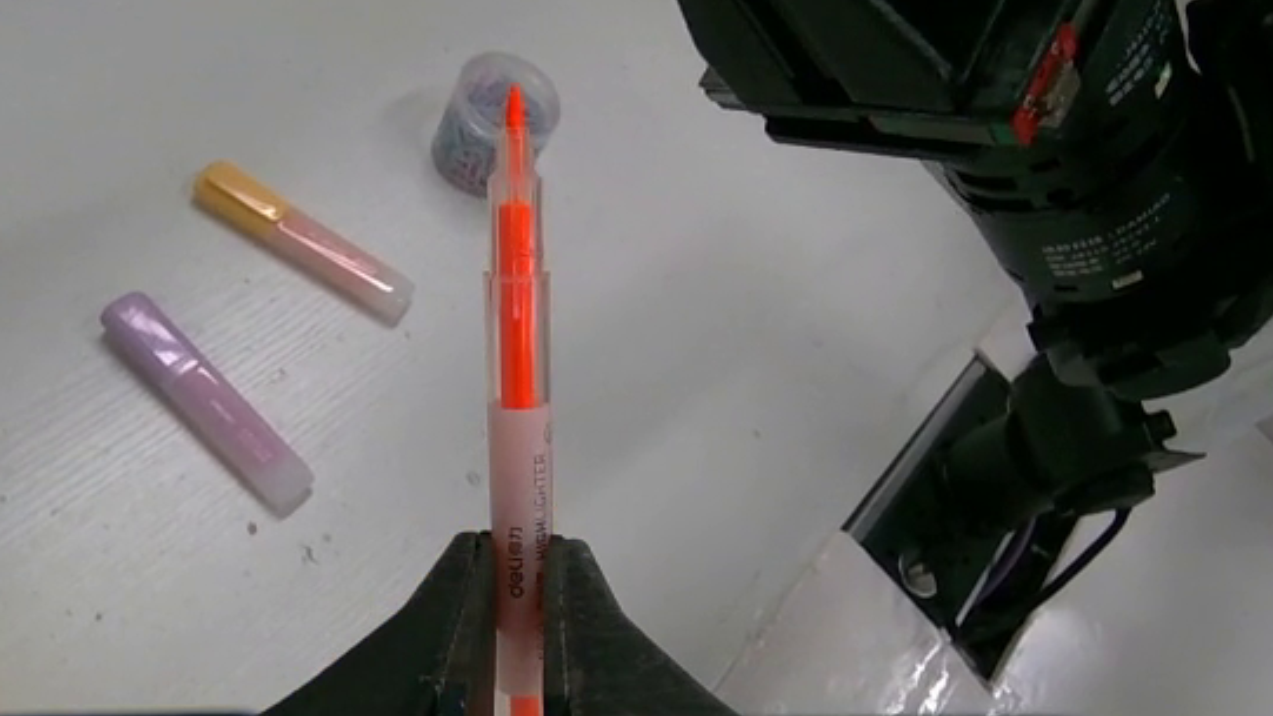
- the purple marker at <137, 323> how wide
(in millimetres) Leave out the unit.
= 25
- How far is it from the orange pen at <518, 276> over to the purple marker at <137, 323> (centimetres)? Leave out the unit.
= 33.1
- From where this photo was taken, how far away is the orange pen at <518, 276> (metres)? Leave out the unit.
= 0.132
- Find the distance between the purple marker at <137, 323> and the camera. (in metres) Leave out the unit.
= 0.406
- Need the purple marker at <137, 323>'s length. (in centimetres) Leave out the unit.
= 12.1
